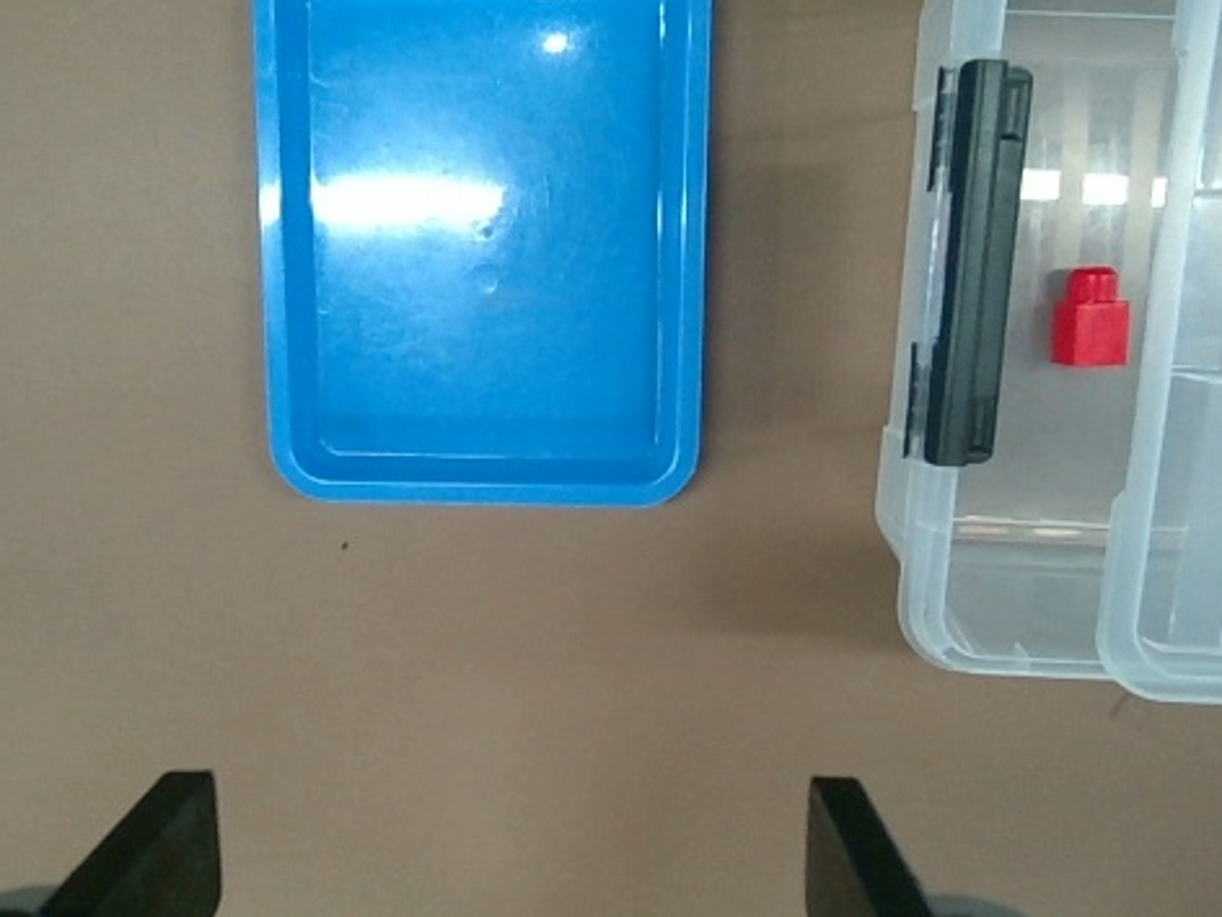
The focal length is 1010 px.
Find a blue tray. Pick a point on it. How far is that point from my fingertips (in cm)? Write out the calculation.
Where the fingertips would meet: pixel (512, 836), depth ≈ 16.4 cm
Blue tray: pixel (482, 97), depth ≈ 60.4 cm
Ahead = object depth - fingertip depth = 60.4 - 16.4 = 44.0 cm
Right of the fingertips ≈ -4.5 cm
Down from the fingertips ≈ -27.9 cm
Total distance = √(ahead² + right² + down²) = √(44.0² + (-4.5)² + (-27.9)²) = 52.3 cm
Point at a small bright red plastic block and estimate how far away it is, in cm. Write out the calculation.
Position in the image: (1093, 317)
Edge pixels: (1091, 268), (1091, 366)
Apparent size = 366 - 268 = 98 px
Physical size ≈ 5.8 cm
Distance from the camera = focal length · physical size / apparent size = 1010 · 5.8 / 98 = 59.8 cm
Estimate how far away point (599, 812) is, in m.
0.68
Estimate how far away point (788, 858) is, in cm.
67.9
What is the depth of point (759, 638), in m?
0.65
